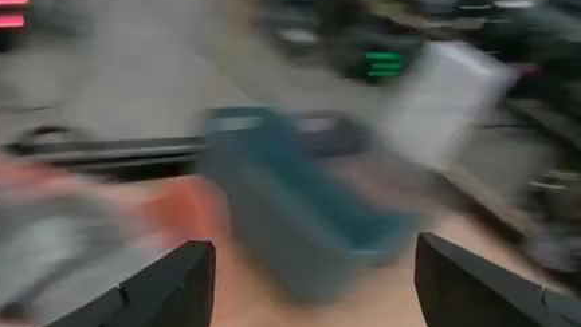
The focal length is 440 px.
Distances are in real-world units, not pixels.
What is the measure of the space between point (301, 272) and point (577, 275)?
0.51 meters

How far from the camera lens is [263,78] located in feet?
11.53

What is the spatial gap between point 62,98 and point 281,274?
6.537ft

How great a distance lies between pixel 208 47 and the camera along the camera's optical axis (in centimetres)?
352.8

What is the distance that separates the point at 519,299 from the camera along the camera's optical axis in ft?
0.23

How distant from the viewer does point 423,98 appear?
0.63 m

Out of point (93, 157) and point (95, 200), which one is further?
point (93, 157)

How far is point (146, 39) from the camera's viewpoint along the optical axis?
3.09 m

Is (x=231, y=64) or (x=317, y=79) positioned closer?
(x=231, y=64)

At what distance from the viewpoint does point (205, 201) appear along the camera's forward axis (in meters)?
0.28

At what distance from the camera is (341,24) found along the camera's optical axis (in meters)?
4.67

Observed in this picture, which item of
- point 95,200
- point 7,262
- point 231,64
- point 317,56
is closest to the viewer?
point 7,262

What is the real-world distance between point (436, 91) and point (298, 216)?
380mm

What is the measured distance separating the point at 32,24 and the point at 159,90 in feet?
2.80

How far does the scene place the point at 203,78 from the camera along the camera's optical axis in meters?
2.97

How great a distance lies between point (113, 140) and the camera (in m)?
1.91

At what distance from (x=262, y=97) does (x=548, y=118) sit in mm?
2171

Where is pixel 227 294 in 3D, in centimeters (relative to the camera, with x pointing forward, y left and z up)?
(33.1, 4.9, -10.1)

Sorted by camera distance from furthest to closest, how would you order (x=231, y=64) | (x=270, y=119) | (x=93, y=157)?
1. (x=231, y=64)
2. (x=270, y=119)
3. (x=93, y=157)

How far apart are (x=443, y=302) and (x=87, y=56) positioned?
274.1 cm

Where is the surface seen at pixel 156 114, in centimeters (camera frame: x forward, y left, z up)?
(226.6, 70.8, 25.8)

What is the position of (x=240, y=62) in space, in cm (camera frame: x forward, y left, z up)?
(359.7, 41.4, 83.6)
